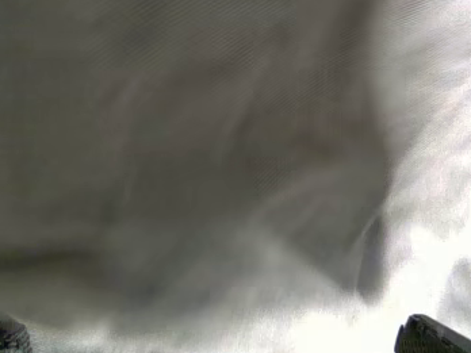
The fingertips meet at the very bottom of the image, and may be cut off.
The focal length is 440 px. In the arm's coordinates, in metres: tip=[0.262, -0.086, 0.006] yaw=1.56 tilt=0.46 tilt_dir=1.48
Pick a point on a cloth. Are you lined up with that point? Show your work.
Cloth: at (205, 152)
Spot straight below the gripper: (177, 288)
Error right in the picture: about 0.008 m
Error up in the picture: about 0.035 m
Picture right, in the arm's axes = (cos(yaw), sin(yaw)) = (cos(1.56), sin(1.56)) = (0.011, 1.000)
Picture up, in the arm's axes = (-sin(yaw), cos(yaw)) = (-1.000, 0.011)
Move = error right * picture right + error up * picture up = 0.008 * (0.011, 1.000) + 0.035 * (-1.000, 0.011) = (-0.035, 0.008) m
New position = tip + move = (0.262, -0.086) + (-0.035, 0.008) = (0.227, -0.078) m
Distance to move = sqrt((-0.035)^2 + 0.008^2) = 0.036 m
Lined up (within 0.02 m)? 0.036 >= 0.02, so no
